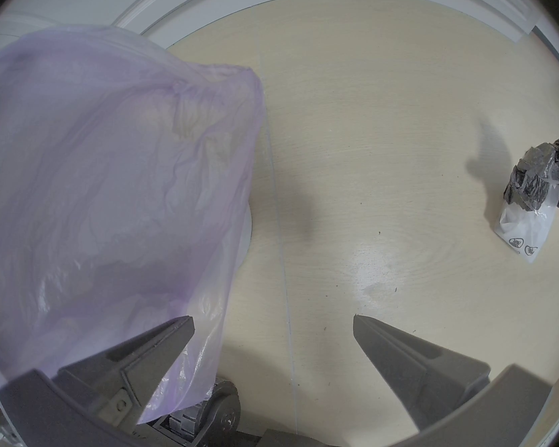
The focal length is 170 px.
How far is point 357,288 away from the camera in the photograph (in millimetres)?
195

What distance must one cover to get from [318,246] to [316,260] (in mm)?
18

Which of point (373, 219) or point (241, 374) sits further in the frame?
point (241, 374)

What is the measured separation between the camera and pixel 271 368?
0.727ft

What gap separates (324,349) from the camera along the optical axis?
7.97 inches

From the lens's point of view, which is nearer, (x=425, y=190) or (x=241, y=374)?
(x=425, y=190)

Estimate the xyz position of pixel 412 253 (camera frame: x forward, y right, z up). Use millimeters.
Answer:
(178, 161, -33)

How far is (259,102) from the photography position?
0.217m

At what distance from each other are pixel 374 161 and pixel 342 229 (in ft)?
0.303

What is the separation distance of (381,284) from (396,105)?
230 millimetres

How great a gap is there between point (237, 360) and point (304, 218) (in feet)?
0.842

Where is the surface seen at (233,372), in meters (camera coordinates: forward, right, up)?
(0.239, -0.079, -0.264)

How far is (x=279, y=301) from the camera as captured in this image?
0.722 feet

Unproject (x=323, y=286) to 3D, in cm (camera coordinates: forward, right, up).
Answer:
(20.6, 5.5, -7.9)

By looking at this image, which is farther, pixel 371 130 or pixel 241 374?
pixel 241 374

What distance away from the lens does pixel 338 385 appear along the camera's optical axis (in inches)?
7.68

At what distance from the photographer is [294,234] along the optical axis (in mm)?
216

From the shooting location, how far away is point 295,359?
0.213m

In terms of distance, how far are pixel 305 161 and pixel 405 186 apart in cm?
12.6

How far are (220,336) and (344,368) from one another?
0.199 metres

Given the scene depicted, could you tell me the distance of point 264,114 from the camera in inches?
8.71
